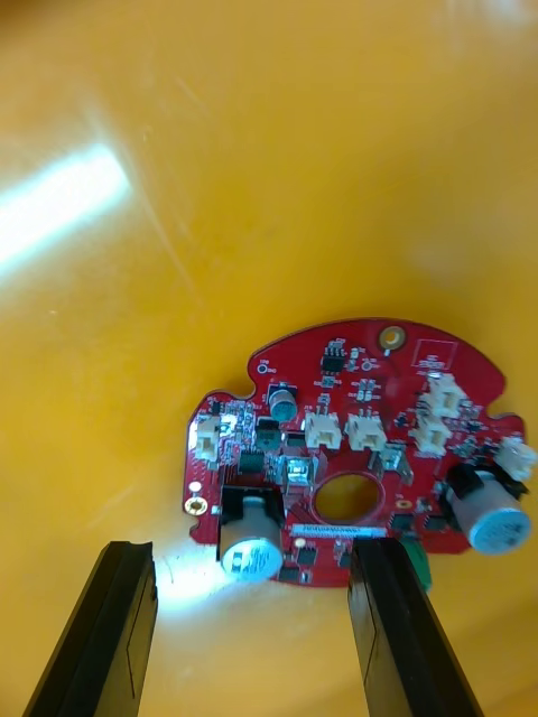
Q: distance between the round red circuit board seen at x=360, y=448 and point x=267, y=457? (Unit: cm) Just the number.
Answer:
2.5
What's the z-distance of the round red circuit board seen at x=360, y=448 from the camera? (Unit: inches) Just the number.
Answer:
4.3
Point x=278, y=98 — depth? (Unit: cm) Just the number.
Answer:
10.2
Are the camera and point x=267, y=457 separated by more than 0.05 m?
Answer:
Yes.
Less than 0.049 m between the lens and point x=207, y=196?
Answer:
No.
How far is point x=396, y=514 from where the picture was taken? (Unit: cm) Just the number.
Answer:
12.7
